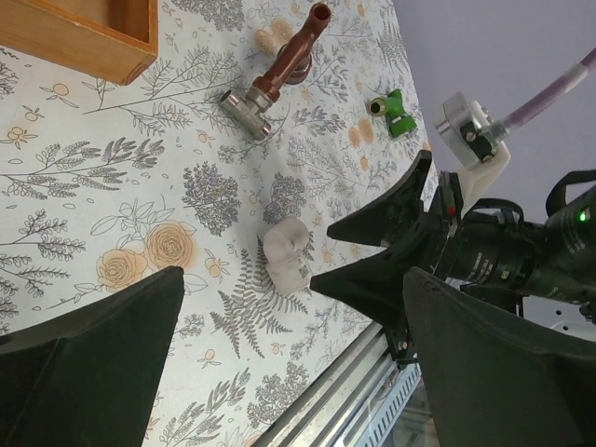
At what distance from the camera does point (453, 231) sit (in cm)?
24.0

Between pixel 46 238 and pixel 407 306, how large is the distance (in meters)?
0.209

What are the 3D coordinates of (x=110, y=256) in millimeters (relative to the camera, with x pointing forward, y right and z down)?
(240, -127, 19)

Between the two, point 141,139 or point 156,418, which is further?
point 141,139

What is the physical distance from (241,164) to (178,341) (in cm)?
16.4

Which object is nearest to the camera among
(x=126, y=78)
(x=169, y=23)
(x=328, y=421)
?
(x=126, y=78)

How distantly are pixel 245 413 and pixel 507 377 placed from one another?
0.275 meters

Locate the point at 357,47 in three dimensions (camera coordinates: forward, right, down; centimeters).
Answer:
(54.6, 8.7, -27.5)

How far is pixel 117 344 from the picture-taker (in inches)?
3.80

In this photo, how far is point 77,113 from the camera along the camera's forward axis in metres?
0.237

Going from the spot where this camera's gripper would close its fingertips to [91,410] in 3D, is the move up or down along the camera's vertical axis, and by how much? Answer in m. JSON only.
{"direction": "down", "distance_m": 0.024}

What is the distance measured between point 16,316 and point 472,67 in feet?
2.518

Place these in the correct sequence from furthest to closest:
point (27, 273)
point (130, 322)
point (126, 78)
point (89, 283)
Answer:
1. point (126, 78)
2. point (89, 283)
3. point (27, 273)
4. point (130, 322)

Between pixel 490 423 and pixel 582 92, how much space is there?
0.728m

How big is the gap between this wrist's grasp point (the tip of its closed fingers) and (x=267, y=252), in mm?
190

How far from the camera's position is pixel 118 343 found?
0.097 m

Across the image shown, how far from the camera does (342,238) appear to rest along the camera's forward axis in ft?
1.189

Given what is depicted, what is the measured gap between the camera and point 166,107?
0.288 meters

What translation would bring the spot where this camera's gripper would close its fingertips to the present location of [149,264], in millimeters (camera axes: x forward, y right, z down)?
(111, -105, 7)

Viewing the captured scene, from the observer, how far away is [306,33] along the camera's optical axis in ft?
1.094

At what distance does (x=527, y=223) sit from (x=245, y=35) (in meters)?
0.313

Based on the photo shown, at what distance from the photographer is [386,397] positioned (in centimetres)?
46.7

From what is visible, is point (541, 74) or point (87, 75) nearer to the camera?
point (87, 75)

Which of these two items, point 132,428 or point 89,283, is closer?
point 132,428

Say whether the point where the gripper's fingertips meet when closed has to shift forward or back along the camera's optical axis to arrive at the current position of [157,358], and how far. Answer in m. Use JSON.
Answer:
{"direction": "back", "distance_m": 0.026}

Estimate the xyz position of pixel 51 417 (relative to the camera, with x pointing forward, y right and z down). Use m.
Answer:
(0.071, -0.049, 0.038)

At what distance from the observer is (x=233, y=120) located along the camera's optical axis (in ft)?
1.111
